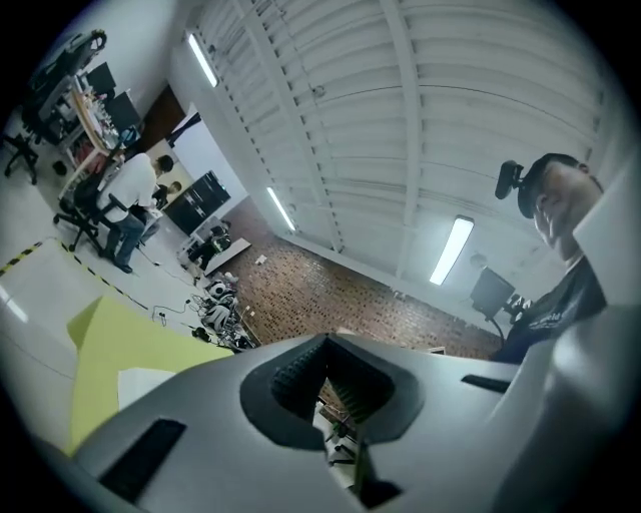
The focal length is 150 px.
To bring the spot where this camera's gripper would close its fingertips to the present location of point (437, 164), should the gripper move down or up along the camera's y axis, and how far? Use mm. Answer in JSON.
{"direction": "up", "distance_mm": 1050}

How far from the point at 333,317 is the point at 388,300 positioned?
1103mm

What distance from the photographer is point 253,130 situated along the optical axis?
2.405 metres

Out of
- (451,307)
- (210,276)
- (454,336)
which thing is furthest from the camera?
(210,276)

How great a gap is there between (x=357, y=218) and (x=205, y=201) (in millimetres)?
8265

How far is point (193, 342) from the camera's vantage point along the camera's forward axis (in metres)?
0.494

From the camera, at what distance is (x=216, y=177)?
21.194ft

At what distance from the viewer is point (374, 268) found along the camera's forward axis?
338.4 cm

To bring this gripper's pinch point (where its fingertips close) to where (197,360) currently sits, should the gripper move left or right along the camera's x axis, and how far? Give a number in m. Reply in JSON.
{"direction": "left", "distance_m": 0.459}

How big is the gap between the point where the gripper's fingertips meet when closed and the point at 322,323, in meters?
2.966

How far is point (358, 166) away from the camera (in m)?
1.902

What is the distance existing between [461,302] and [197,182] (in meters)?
10.857

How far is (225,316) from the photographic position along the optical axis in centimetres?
214.0

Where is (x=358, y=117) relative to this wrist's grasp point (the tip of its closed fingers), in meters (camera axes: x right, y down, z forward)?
(0.382, -1.660, 1.251)

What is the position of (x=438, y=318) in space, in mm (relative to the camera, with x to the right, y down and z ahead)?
(2015, 1070, 2224)

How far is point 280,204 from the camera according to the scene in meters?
3.274

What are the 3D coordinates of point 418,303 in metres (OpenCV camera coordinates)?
(1.743, 0.843, 2.507)

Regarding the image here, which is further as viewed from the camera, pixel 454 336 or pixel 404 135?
pixel 454 336

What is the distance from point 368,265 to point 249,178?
368.3 cm

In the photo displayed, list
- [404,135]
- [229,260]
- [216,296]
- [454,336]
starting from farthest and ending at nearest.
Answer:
[229,260]
[216,296]
[454,336]
[404,135]

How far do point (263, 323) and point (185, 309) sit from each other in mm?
1685

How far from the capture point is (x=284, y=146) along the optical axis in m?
2.351

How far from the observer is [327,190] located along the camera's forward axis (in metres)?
2.655

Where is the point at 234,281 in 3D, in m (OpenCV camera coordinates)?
(-2.611, 0.686, 4.074)

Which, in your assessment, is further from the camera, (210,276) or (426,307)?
(210,276)

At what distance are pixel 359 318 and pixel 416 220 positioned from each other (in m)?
1.918
